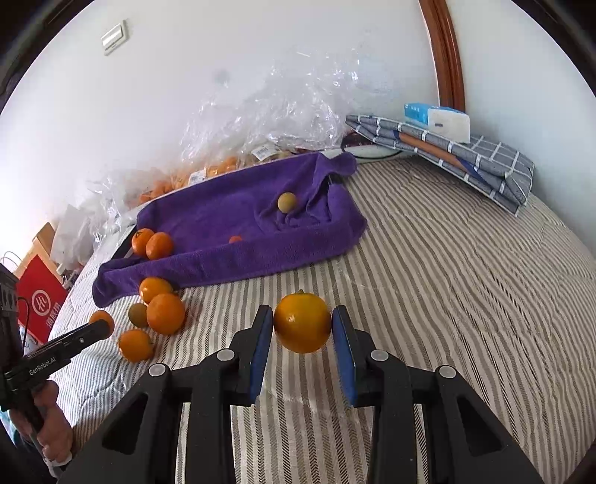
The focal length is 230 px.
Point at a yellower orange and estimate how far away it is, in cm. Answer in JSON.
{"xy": [302, 322], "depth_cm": 11.1}
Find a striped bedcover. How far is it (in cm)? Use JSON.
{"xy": [465, 298], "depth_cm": 14.6}
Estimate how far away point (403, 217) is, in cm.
23.5
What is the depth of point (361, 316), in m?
0.162
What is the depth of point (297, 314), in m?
0.112
